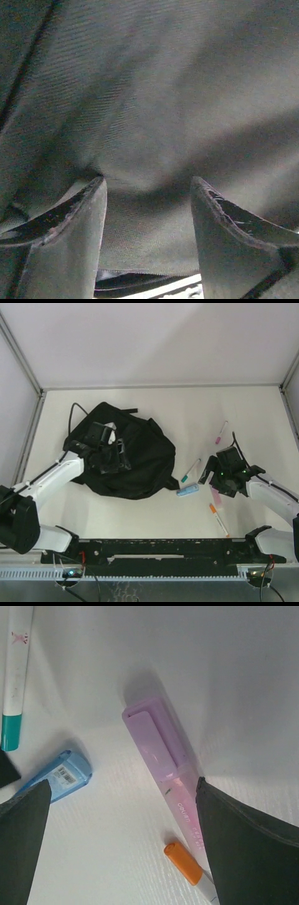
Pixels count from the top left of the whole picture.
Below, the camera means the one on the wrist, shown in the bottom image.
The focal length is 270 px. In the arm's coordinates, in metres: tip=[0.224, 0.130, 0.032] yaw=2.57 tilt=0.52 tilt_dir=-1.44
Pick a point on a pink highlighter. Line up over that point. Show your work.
Pink highlighter: pixel (167, 762)
Spot straight below the gripper: (137, 763)
Gap right in the image ≈ 0.021 m
Gap up in the image ≈ 0.011 m
Image right, in the arm's axes = (cos(yaw), sin(yaw)) = (cos(2.57), sin(2.57)) = (-0.841, 0.541)
Image up, in the arm's axes = (-sin(yaw), cos(yaw)) = (-0.541, -0.841)
Move = gap right · image right + gap up · image up = 0.021 · (-0.841, 0.541) + 0.011 · (-0.541, -0.841) = (-0.024, 0.002) m
Target = tip + move = (0.224, 0.130) + (-0.024, 0.002) = (0.200, 0.132) m
Length of the move = √((-0.024)² + 0.002²) = 0.024 m
Lined up before moving (within 0.02 m)? 0.024 ≥ 0.02, so no
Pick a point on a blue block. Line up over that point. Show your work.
Blue block: pixel (62, 775)
Spot straight below the gripper: (137, 763)
Gap right in the image ≈ -0.048 m
Gap up in the image ≈ -0.012 m
Image right, in the arm's axes = (cos(yaw), sin(yaw)) = (cos(2.57), sin(2.57)) = (-0.841, 0.541)
Image up, in the arm's axes = (-sin(yaw), cos(yaw)) = (-0.541, -0.841)
Move = gap right · image right + gap up · image up = -0.048 · (-0.841, 0.541) + (-0.012) · (-0.541, -0.841) = (0.047, -0.016) m
Target = tip + move = (0.224, 0.130) + (0.047, -0.016) = (0.271, 0.114) m
Length of the move = √(0.047² + (-0.016)²) = 0.050 m
Lined up before moving (within 0.02 m)? 0.050 ≥ 0.02, so no
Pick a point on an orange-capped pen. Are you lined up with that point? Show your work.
Orange-capped pen: pixel (186, 864)
Spot straight below the gripper: (137, 763)
Gap right in the image ≈ 0.040 m
Gap up in the image ≈ -0.070 m
Image right, in the arm's axes = (cos(yaw), sin(yaw)) = (cos(2.57), sin(2.57)) = (-0.841, 0.541)
Image up, in the arm's axes = (-sin(yaw), cos(yaw)) = (-0.541, -0.841)
Move = gap right · image right + gap up · image up = 0.040 · (-0.841, 0.541) + (-0.070) · (-0.541, -0.841) = (0.004, 0.081) m
Target = tip + move = (0.224, 0.130) + (0.004, 0.081) = (0.228, 0.211) m
Length of the move = √(0.004² + 0.081²) = 0.081 m
Lined up (within 0.02 m)? 0.081 ≥ 0.02, so no
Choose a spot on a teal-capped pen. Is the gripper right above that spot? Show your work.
Teal-capped pen: pixel (12, 681)
Spot straight below the gripper: (137, 763)
Gap right in the image ≈ -0.083 m
Gap up in the image ≈ 0.046 m
Image right, in the arm's axes = (cos(yaw), sin(yaw)) = (cos(2.57), sin(2.57)) = (-0.841, 0.541)
Image up, in the arm's axes = (-sin(yaw), cos(yaw)) = (-0.541, -0.841)
Move = gap right · image right + gap up · image up = -0.083 · (-0.841, 0.541) + 0.046 · (-0.541, -0.841) = (0.045, -0.084) m
Target = tip + move = (0.224, 0.130) + (0.045, -0.084) = (0.269, 0.046) m
Length of the move = √(0.045² + (-0.084)²) = 0.095 m
Lined up (within 0.02 m)? 0.095 ≥ 0.02, so no
